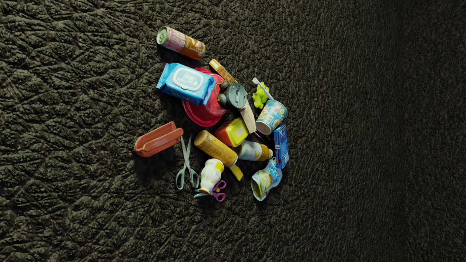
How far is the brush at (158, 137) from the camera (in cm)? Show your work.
Edge pixels: (134, 151), (182, 128)
Actual span across the line of sight ≈ 14.2 cm
Apparent span = √((182 - 134)² + (151 - 128)²) = 53 px
Focal length ≈ 330 px
Depth = focal length × actual span / apparent span = 330 × 14.2 / 53 = 88.4 cm
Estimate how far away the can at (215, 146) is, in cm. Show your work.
Edge pixels: (196, 135), (235, 163)
Actual span across the line of sight ≈ 15.1 cm
Apparent span = √((235 - 196)² + (163 - 135)²) = 48 px
Depth = focal length × actual span / apparent span = 330 × 15.1 / 48 = 103.8 cm
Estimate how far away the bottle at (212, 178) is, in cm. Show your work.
Edge pixels: (216, 158), (204, 193)
Actual span across the line of sight ≈ 11.4 cm
Apparent span = √((216 - 204)² + (193 - 158)²) = 37 px
Depth = focal length × actual span / apparent span = 330 × 11.4 / 37 = 101.7 cm
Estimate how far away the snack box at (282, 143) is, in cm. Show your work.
Edge pixels: (279, 125), (283, 168)
Actual span across the line of sight ≈ 16.9 cm
Apparent span = √((283 - 279)² + (168 - 125)²) = 43 px
Depth = focal length × actual span / apparent span = 330 × 16.9 / 43 = 129.7 cm
